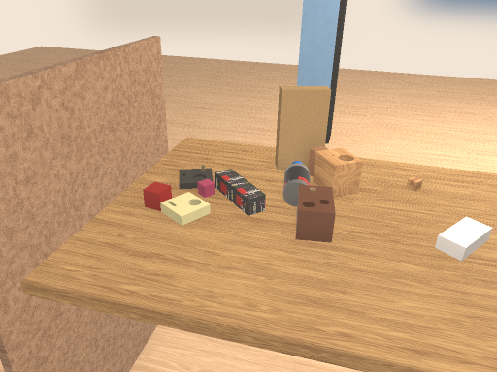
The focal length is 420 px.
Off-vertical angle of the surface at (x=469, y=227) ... 90°
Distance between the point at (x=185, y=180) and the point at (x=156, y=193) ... 12.0 cm
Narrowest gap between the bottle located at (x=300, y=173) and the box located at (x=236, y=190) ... 4.4 cm
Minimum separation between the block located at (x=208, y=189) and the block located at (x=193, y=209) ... 3.2 cm
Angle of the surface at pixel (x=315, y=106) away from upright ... 0°
